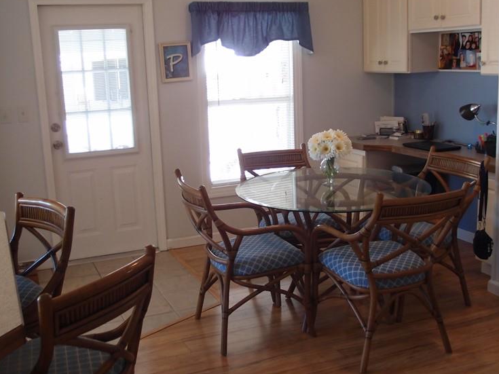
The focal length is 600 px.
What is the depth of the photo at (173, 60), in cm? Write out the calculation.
Edges: (175, 43), (175, 81)
True size ≈ 30.8 cm
Size in the image = 81 − 43 = 38 px
Depth = focal length × true size ÷ size in the image = 600 × 30.8 ÷ 38 = 486.3 cm
